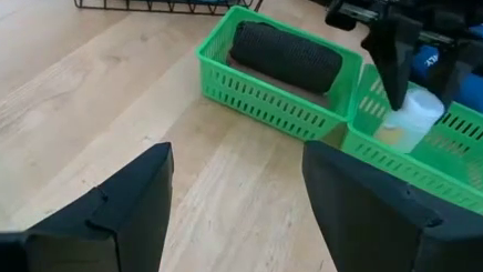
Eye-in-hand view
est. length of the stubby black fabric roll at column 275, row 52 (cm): 10.7
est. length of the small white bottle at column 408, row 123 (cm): 5.8
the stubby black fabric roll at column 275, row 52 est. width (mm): 47
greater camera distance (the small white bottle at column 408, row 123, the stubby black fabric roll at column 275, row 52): stubby black fabric roll
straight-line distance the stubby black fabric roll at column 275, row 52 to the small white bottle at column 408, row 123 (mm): 133
